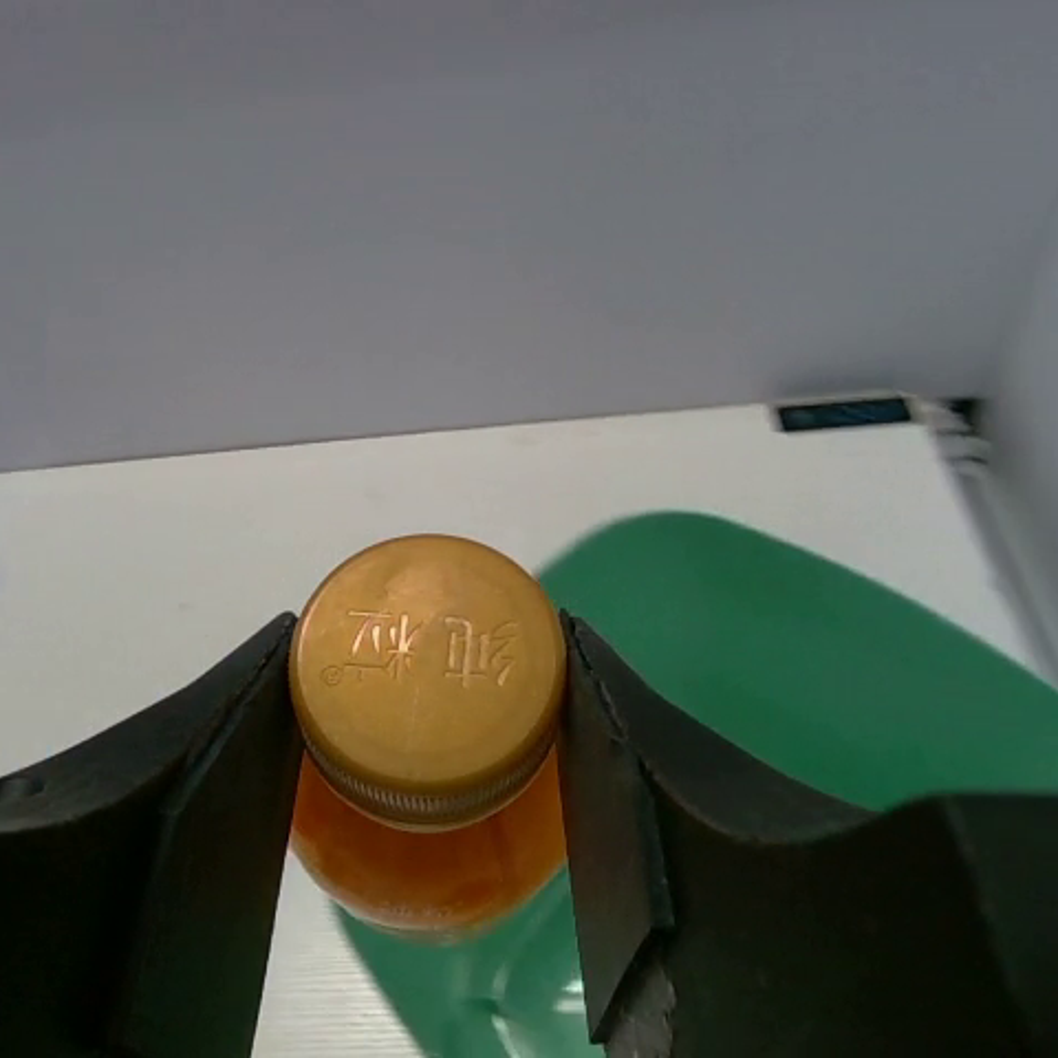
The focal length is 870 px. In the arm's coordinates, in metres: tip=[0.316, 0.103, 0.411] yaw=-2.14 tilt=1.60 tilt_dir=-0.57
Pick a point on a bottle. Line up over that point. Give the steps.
Bottle: at (428, 660)
Where the gripper would land: (433, 638)
Offset right in the image ≈ 0.004 m
Offset up in the image ≈ -0.020 m
Image right, in the arm's axes = (cos(yaw), sin(yaw)) = (cos(-2.14), sin(-2.14)) = (-0.539, -0.842)
Image up, in the arm's axes = (-sin(yaw), cos(yaw)) = (0.842, -0.539)
Move = offset right × image right + offset up × image up = 0.004 × (-0.539, -0.842) + (-0.020) × (0.842, -0.539) = (-0.019, 0.007) m
Goal = tip + move = (0.316, 0.103) + (-0.019, 0.007) = (0.297, 0.110) m
Distance to move = √((-0.019)² + 0.007²) = 0.02025 m
Lined up already (within 0.02 m)? 0.02025 ≥ 0.02, so no
